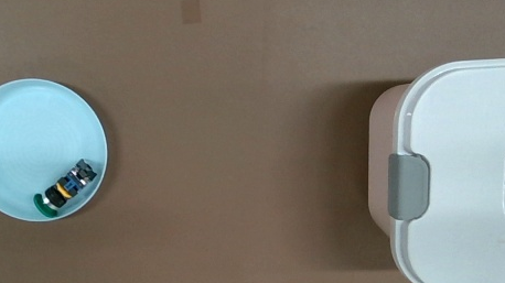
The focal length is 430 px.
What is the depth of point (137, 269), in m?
0.58
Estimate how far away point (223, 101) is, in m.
0.56
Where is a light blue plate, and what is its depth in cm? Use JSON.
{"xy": [31, 128], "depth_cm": 56.0}
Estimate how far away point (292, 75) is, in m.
0.55
